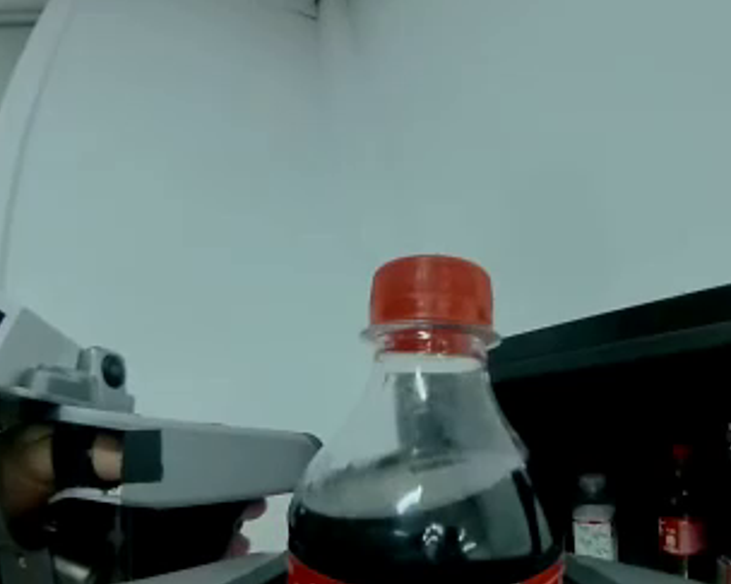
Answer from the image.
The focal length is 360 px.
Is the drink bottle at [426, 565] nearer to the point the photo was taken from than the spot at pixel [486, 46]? Yes.
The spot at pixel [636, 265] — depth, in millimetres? 474 millimetres.
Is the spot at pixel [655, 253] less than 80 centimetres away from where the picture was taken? Yes.
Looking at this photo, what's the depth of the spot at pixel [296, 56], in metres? 1.256 metres.
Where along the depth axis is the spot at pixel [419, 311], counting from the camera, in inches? 3.6 inches.
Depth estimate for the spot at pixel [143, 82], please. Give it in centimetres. 96.5 centimetres.
